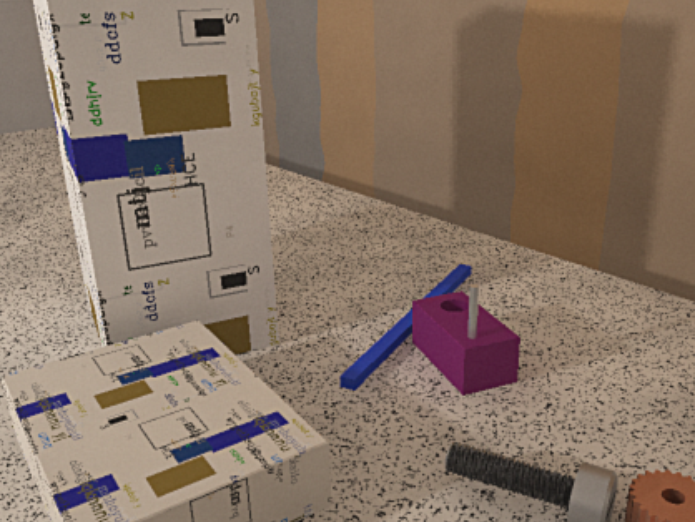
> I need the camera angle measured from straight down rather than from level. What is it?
68°
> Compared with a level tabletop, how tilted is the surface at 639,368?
0°
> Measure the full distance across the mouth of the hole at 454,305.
0.8 in
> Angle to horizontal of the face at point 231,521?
90°
